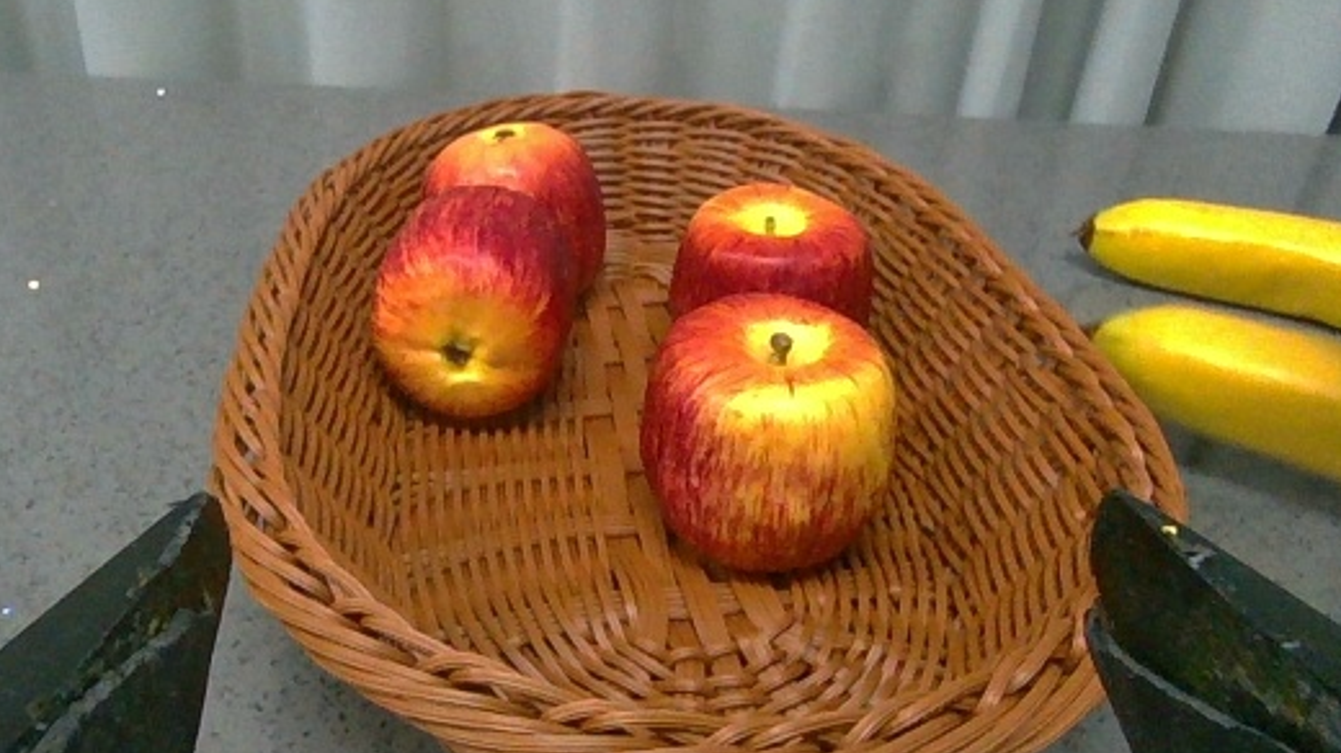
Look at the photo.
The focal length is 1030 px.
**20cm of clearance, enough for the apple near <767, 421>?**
yes

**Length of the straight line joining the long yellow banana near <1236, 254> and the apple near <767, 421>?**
about 30.9cm

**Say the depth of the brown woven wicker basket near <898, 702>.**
about 18.0cm

